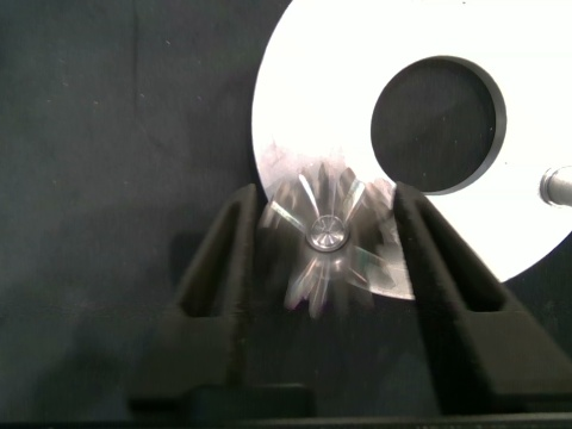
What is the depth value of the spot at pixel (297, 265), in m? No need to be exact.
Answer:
0.11 metres
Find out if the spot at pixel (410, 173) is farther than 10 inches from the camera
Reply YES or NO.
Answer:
NO
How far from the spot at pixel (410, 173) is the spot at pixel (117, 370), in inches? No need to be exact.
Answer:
6 inches
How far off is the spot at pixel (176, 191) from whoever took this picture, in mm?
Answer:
155 millimetres
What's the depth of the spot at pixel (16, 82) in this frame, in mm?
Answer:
147 millimetres
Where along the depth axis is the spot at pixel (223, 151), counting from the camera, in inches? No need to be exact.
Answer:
6 inches
